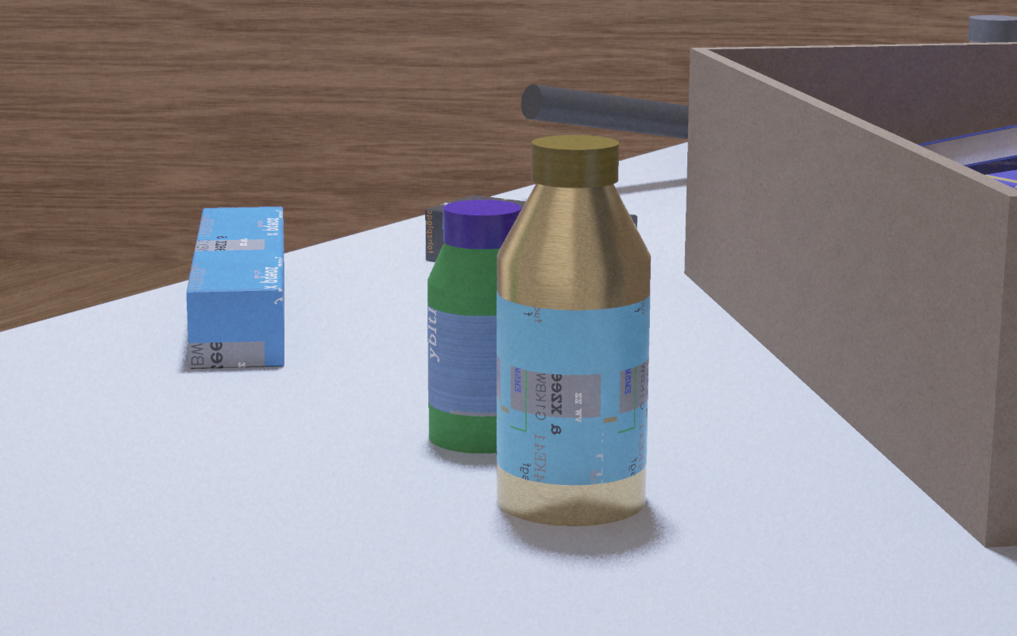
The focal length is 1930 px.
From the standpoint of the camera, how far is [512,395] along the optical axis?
66.5 cm

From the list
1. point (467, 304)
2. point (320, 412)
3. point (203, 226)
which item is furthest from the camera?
point (203, 226)

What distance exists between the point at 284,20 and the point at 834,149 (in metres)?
3.816

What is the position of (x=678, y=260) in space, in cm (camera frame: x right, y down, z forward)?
(9.4, -3.2, 106.0)

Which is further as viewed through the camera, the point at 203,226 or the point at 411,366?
the point at 203,226

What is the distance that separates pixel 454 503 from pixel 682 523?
3.21 inches

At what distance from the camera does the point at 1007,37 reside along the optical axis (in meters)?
1.123

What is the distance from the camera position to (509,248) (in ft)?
2.161

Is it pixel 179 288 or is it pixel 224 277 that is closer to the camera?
pixel 224 277

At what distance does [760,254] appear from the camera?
0.890 meters

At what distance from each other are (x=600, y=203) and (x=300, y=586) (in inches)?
6.36

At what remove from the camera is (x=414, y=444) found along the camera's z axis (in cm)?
75.2

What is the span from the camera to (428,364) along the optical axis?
0.749 metres

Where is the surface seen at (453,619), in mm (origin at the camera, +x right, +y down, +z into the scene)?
(-17, 92, 589)

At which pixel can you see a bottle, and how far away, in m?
[573, 343], 0.650 m

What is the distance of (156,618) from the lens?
23.20 inches

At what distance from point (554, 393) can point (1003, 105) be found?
0.469m

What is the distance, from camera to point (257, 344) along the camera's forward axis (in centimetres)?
85.1
